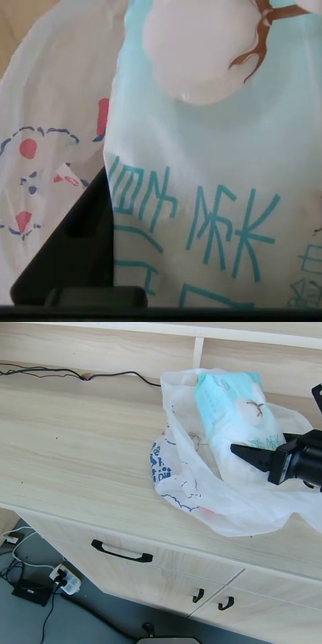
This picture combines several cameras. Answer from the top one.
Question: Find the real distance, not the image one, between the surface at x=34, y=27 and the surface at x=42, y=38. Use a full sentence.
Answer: The distance separating the surface at x=34, y=27 and the surface at x=42, y=38 is roughly 2.4 cm.

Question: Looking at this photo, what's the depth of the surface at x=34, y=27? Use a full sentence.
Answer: The camera is separated from the surface at x=34, y=27 by 31.6 cm.

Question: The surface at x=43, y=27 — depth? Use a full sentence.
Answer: The surface at x=43, y=27 has a depth from the camera of 31.2 cm.

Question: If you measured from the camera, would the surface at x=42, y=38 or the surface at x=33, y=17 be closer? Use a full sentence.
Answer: Between the surface at x=42, y=38 and the surface at x=33, y=17, the one closer to the camera is the surface at x=42, y=38.

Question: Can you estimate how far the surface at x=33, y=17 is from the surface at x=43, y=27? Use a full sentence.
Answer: A straight line from the surface at x=43, y=27 to the surface at x=33, y=17 would be 5.6 cm long.

